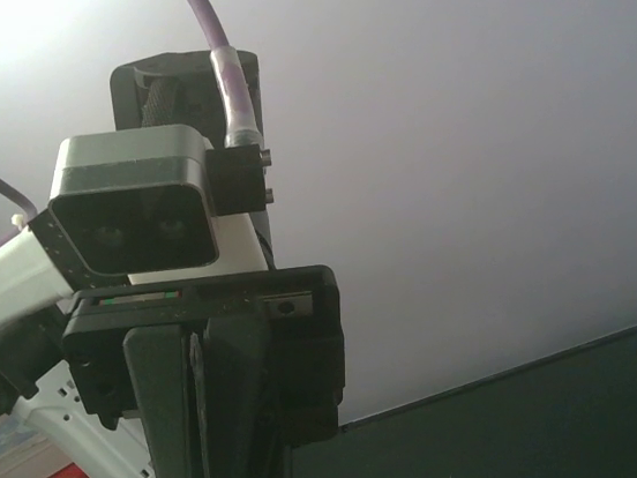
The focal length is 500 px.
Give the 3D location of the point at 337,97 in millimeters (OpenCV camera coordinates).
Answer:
(23, -184, 651)

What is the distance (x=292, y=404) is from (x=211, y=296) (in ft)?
0.189

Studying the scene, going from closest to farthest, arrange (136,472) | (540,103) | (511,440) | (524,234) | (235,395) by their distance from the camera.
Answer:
1. (235,395)
2. (136,472)
3. (511,440)
4. (540,103)
5. (524,234)

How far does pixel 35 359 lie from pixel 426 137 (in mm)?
526

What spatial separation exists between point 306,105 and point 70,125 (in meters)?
0.317

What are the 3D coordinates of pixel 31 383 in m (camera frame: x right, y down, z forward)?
(-0.249, 0.126, 0.412)

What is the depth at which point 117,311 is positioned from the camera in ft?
0.560

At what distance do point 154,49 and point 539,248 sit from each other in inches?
23.29

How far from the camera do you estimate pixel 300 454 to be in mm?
708

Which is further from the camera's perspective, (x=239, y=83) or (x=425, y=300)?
(x=425, y=300)

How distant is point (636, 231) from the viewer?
735mm

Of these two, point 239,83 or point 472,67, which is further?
point 472,67

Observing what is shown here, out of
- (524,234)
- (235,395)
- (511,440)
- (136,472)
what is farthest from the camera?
(524,234)

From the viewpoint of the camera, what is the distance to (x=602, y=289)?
2.494 feet

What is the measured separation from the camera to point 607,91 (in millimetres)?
672

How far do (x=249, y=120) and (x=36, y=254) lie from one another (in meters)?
0.212

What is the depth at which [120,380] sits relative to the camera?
17.9cm

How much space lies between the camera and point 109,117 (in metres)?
0.640

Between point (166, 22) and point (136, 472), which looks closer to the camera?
point (136, 472)

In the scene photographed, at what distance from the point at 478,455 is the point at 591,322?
0.305m

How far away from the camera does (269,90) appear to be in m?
0.642

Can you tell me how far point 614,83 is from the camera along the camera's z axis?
669 mm

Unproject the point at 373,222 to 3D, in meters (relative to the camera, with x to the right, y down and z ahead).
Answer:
(0.074, -0.024, 0.708)
